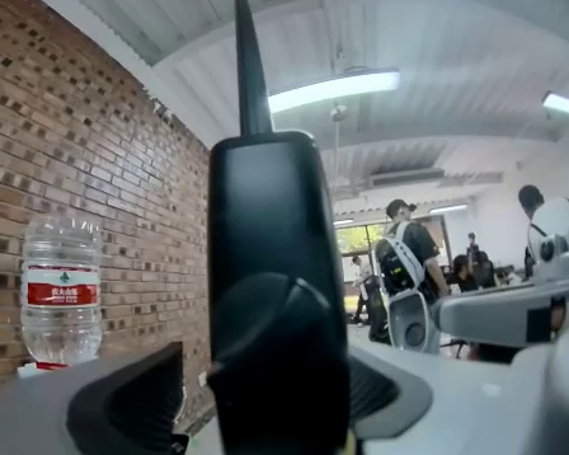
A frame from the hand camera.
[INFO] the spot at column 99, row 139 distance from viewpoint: 58.9 cm
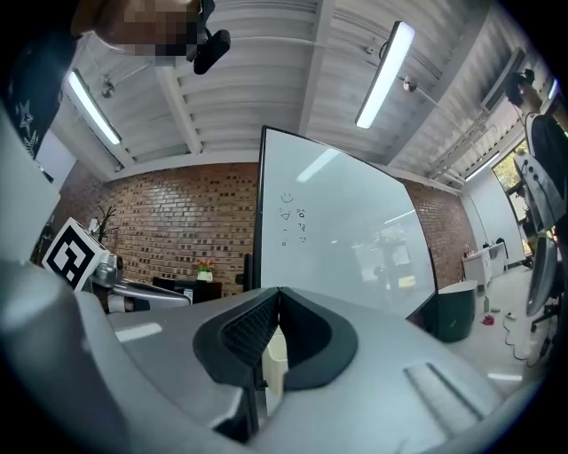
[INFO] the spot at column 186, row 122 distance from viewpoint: 107.8 cm
